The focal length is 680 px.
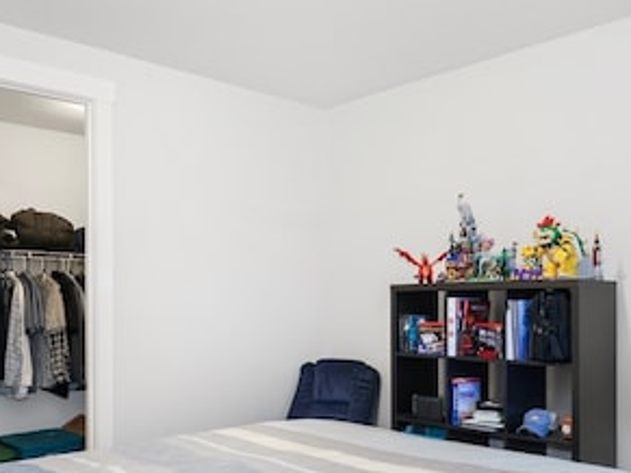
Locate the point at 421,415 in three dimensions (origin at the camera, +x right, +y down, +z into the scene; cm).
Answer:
(54, 90, 334)

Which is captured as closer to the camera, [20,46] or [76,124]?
[20,46]

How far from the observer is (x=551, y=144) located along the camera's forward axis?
131 inches

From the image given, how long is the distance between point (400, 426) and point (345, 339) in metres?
0.86

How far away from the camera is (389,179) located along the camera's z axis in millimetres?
4096

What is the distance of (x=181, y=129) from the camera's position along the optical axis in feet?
12.6

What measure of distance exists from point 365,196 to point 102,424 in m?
1.99

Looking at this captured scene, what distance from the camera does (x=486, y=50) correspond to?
11.5 feet

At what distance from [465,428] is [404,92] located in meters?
1.98

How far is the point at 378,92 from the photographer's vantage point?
13.8 feet

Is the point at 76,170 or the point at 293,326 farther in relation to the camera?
the point at 76,170

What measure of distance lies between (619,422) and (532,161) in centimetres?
132

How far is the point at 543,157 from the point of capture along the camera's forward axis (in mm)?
3360

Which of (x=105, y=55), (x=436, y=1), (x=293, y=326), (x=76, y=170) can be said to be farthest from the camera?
(x=76, y=170)

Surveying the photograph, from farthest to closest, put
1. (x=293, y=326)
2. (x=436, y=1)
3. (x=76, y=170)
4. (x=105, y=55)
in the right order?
(x=76, y=170) > (x=293, y=326) > (x=105, y=55) > (x=436, y=1)

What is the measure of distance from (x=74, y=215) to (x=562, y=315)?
11.9ft

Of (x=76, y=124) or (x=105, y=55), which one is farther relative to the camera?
(x=76, y=124)

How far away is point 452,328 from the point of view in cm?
329

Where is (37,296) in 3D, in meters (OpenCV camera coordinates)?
(-1.72, 0.38, 4.33)

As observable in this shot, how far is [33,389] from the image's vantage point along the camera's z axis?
441 cm

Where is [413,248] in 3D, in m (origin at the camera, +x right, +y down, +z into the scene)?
(0.57, 0.08, 3.92)

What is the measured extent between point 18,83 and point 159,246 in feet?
3.32

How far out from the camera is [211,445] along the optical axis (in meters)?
2.27
